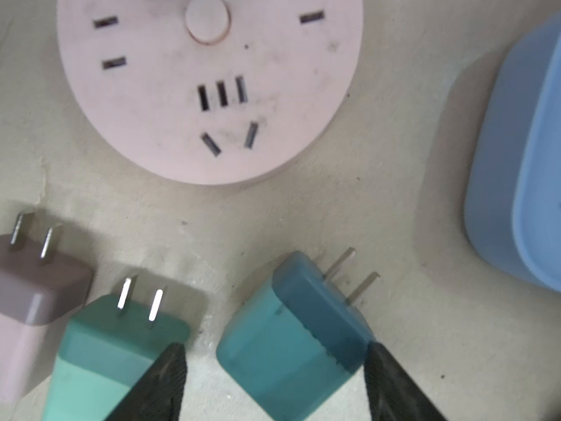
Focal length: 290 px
Along the tool's pointing axis, how far past the tip is the round pink power strip at pixel (x=209, y=72)? Report lengths in cm.
=> 4.1cm
Along the viewing direction, how far away is the pink charger block at pixel (x=10, y=298)? Report lengths in cm.
=> 10.2cm
gripper axis vs the pink charger block at pixel (x=10, y=298): inside 4cm? Return a boolean.
=> false
